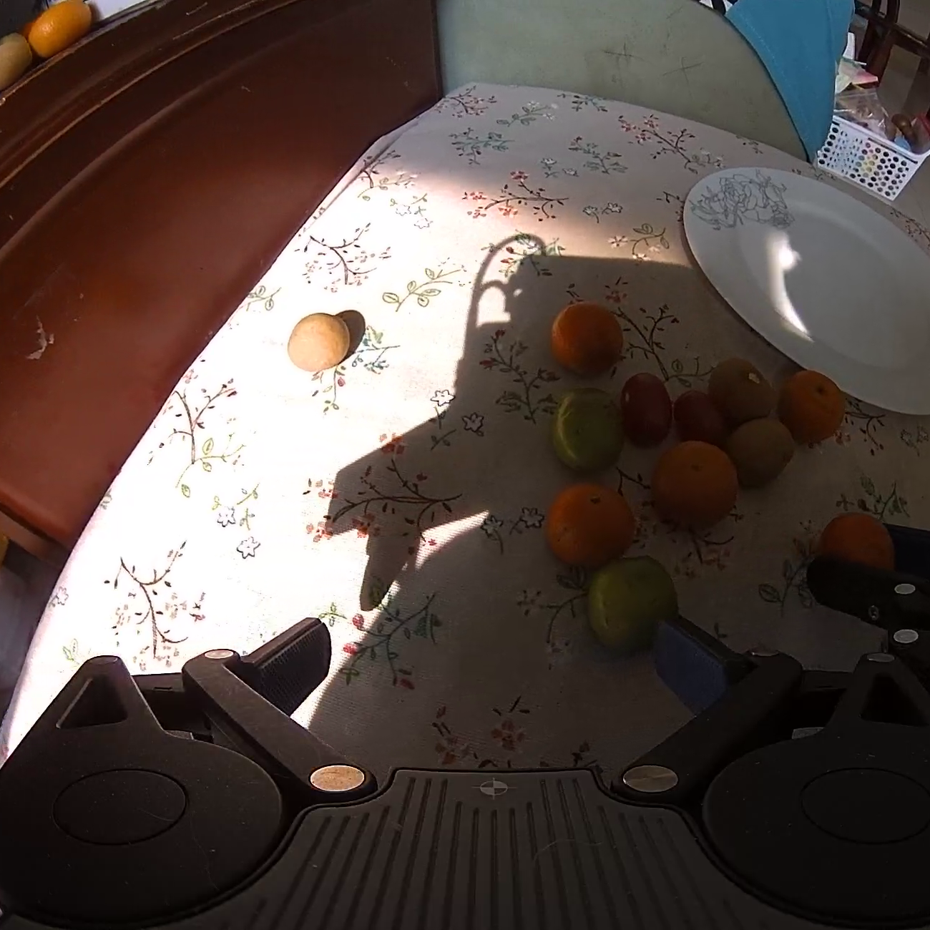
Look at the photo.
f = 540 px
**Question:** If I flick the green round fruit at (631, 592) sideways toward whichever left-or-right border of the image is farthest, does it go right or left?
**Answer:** Left.

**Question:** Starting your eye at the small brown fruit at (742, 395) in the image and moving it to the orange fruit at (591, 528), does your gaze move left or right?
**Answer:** Left.

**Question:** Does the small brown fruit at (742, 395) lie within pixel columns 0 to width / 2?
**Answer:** No.

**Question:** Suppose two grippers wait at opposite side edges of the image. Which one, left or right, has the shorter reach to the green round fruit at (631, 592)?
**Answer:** Right.

